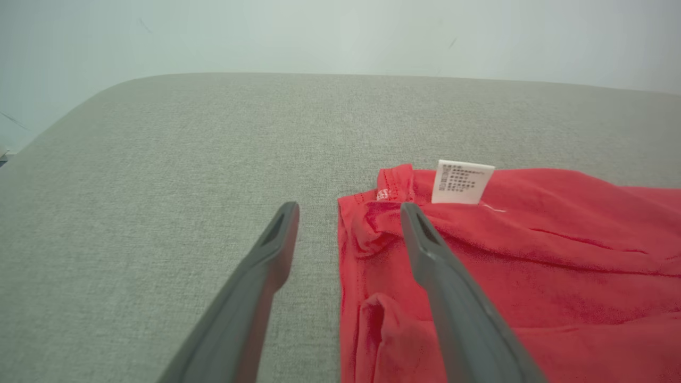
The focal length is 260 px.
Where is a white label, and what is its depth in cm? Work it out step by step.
Position in the image: (461, 182)
Endpoints: (434, 181), (485, 187)
Apparent size = √((485 - 434)² + (187 - 181)²) = 51 px
Actual size ≈ 2.9 cm
Distance from the camera = focal length · actual size / apparent size = 260 · 2.9 / 51 = 14.8 cm
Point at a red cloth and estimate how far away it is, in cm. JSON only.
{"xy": [532, 276], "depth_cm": 14.6}
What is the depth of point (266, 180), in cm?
19.7
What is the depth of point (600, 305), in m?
0.136
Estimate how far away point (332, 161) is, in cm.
21.0
